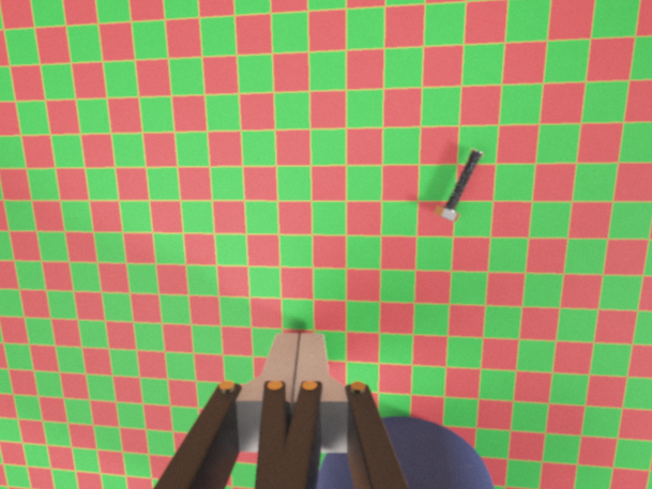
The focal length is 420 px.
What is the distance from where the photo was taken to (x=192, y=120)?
0.533 ft

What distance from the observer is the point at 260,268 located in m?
0.17

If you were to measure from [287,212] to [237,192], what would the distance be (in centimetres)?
2.2

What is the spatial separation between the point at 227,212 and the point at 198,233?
0.62 inches

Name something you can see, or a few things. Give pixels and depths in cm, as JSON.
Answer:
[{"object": "bolt", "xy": [459, 188], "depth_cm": 15.0}]

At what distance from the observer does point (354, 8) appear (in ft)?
0.48

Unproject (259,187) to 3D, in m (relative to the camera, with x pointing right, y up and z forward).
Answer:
(-0.026, 0.022, 0.165)

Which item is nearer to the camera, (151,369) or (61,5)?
(61,5)

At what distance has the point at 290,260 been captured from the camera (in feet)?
0.56

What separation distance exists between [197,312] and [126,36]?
0.11 m

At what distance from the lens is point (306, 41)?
151 mm

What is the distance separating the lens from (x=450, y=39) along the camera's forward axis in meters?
0.14

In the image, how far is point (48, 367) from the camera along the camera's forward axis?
0.20 metres

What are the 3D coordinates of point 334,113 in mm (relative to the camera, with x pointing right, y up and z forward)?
(3, 48, 156)

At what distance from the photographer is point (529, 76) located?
14.5 centimetres

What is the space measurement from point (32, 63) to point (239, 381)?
0.508ft
